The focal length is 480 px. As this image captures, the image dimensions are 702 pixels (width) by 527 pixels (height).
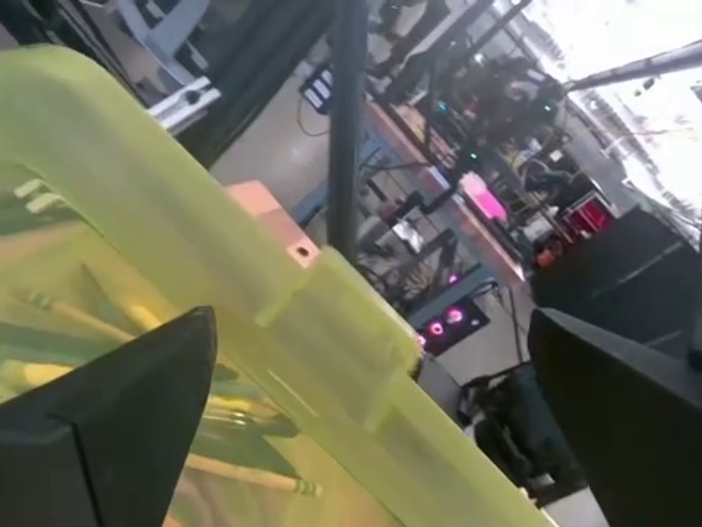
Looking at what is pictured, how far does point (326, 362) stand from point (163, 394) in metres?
0.049

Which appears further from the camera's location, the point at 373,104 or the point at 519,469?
the point at 373,104

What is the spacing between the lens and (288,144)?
2.028 metres

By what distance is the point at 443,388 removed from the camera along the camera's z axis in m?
0.502

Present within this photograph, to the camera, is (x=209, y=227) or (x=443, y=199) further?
(x=443, y=199)

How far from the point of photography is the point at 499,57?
117.31 inches

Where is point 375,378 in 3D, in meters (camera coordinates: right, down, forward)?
(0.006, 0.030, 0.122)

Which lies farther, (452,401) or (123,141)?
(452,401)

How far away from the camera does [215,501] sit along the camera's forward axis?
0.836ft

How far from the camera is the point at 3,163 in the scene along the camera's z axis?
11.8 cm

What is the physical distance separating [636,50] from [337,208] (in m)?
4.113

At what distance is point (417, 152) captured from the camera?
1.701 meters

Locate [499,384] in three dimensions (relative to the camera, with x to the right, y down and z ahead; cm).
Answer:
(12.7, 10.4, 41.2)

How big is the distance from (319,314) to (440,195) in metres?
1.603

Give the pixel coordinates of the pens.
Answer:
(82, 344)

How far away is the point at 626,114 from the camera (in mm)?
3828

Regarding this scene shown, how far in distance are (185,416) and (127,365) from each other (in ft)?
0.062

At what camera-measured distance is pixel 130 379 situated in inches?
2.79
